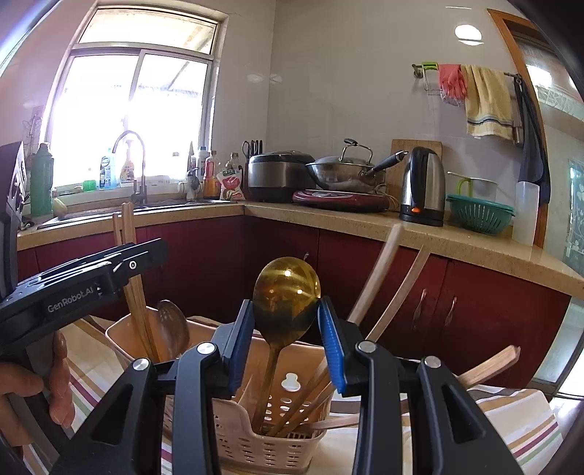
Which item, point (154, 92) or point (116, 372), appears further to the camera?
point (154, 92)

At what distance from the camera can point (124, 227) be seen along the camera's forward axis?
17.0cm

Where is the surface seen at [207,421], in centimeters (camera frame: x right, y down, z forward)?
(-2.1, 4.6, 4.4)

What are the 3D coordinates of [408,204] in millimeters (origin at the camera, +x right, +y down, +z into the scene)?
(355, -132, 565)

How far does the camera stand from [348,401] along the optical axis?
0.799 ft

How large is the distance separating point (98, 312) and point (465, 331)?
0.994 metres

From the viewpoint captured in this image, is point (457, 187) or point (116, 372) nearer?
point (116, 372)

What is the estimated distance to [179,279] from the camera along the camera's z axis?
70.0 centimetres

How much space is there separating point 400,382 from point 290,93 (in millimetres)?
1654

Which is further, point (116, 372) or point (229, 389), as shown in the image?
point (116, 372)

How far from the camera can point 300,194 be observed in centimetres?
80.7

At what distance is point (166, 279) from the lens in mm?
666

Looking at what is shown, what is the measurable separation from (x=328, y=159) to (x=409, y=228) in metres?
0.429

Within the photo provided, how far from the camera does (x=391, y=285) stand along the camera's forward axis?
1.563 ft

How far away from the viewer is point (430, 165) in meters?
0.495

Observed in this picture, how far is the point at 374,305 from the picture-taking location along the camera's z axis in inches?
20.25

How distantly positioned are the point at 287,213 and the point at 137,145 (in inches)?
37.98

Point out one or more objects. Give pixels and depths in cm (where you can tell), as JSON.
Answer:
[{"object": "counter", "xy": [438, 234], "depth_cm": 41.1}, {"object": "slotted metal spoon", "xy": [173, 325], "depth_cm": 16.1}, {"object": "gold spoon", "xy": [287, 289], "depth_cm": 11.1}, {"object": "beige perforated utensil caddy", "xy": [256, 446]}, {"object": "kettle", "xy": [423, 186], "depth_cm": 51.3}]
